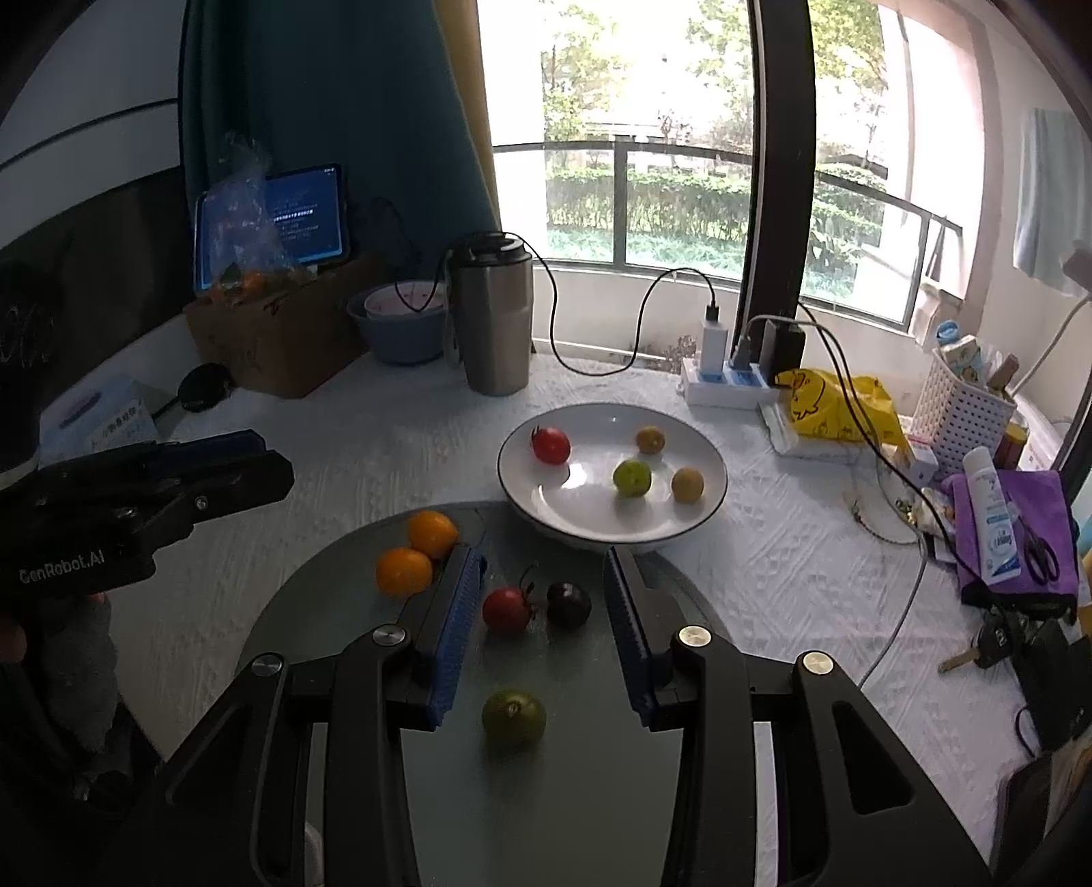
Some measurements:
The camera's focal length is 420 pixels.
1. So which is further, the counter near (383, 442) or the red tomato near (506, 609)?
the counter
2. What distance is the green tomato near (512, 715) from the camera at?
~0.166 m
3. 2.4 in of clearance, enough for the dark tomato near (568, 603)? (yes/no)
yes
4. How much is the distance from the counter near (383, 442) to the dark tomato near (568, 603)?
~0.258 m
